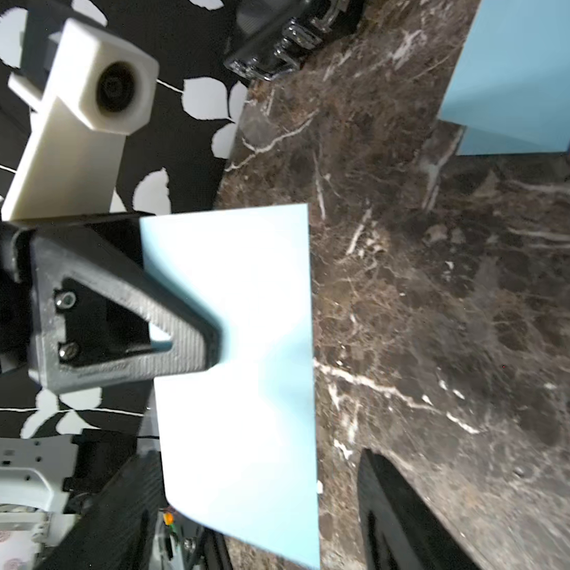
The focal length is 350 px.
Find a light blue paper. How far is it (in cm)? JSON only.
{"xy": [235, 413], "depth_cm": 11.8}
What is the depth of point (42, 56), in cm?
12.6
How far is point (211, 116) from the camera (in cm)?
66.8
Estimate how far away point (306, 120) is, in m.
0.402
